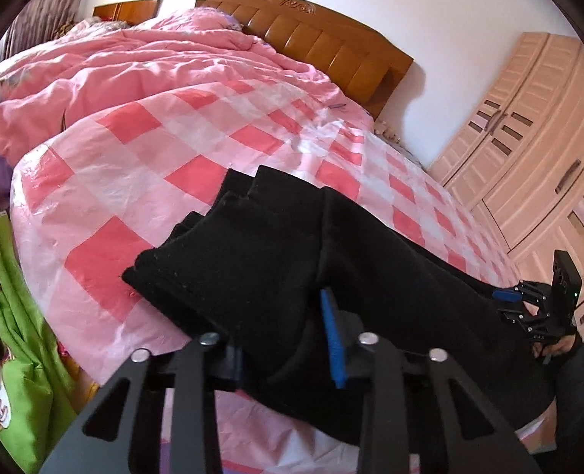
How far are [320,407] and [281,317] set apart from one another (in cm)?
5.4

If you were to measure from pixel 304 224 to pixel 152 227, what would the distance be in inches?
4.05

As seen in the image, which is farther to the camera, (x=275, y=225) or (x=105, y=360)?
(x=275, y=225)

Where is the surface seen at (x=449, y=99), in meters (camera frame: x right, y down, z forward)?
(1.137, -0.995, 1.192)

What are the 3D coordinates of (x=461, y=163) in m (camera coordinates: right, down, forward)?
(1.096, -0.475, 1.179)

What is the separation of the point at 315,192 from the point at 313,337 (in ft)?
0.374

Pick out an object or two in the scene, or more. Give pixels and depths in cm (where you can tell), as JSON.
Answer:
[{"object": "pink wardrobe", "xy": [535, 147]}, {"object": "wooden headboard", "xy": [329, 51], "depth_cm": 115.0}, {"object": "crumpled pink duvet", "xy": [120, 63]}, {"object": "pink checked cover", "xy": [169, 150], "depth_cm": 18.6}]

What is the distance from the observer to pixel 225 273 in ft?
0.369

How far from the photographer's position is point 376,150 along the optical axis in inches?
17.01

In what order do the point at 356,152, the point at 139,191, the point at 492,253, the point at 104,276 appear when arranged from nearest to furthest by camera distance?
1. the point at 104,276
2. the point at 139,191
3. the point at 356,152
4. the point at 492,253

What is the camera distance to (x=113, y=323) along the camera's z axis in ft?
0.293

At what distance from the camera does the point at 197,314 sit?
0.341 ft

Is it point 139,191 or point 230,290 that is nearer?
point 230,290

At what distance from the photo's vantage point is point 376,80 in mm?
1196

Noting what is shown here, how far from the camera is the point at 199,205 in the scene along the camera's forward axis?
166 mm

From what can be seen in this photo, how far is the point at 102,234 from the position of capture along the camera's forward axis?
113 millimetres

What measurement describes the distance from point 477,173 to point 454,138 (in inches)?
20.74

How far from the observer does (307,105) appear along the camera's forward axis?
44.2 centimetres
